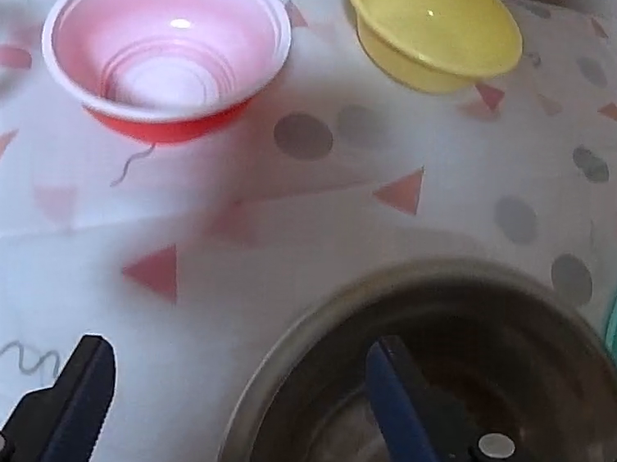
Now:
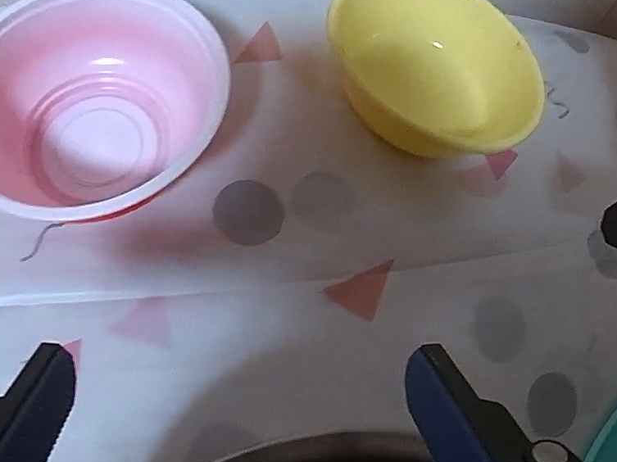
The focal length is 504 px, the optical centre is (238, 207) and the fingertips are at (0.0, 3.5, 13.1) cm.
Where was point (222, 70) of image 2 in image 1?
[282, 21]
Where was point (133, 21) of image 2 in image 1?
out of view
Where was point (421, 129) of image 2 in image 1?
[434, 67]
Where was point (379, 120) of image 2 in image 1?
[397, 65]
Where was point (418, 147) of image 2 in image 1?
[429, 83]
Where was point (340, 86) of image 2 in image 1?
[359, 43]
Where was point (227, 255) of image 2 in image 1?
[290, 169]
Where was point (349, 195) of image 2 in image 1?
[381, 121]
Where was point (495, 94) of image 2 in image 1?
[486, 42]
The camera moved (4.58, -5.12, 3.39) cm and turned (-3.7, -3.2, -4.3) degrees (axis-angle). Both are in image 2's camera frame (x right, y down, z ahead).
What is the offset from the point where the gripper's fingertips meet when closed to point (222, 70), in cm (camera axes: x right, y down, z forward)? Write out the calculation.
Match in image 1: (282, 21)
Lens distortion: small
Without the rotation = (282, 21) rotated by (3.7, 3.2, 4.3) degrees = (328, -13)
Disparity in x = 328 − 222 = 106 px
Pixels from centre = 328 − 238 = 90 px
Depth = (focal length × move right − pixels from centre × move ahead) / disparity = (504 × 4.58 − 90 × 3.39) / 106 = (2308.32 − 305.1) / 106 = 2003.22 / 106 = 18.9 cm
Right of the camera ≈ -0.6 cm
Down from the camera ≈ -5.3 cm
Offset = (right, down, depth) − fingertips = (-0.6, -5.3, 18.9) − (0.0, 3.5, 13.1) = (-0.6, -8.8, 5.8) cm
Between the fingers? no
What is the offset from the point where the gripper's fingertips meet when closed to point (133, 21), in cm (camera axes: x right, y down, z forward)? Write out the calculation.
Match in image 1: out of view, so can't triangulate
Depth ≈ 21.2 cm
Right of the camera ≈ -4.7 cm
Down from the camera ≈ -8.4 cm
Offset = (right, down, depth) − fingertips = (-4.7, -8.4, 21.2) − (0.0, 3.5, 13.1) = (-4.7, -11.9, 8.1) cm
Between the fingers? no
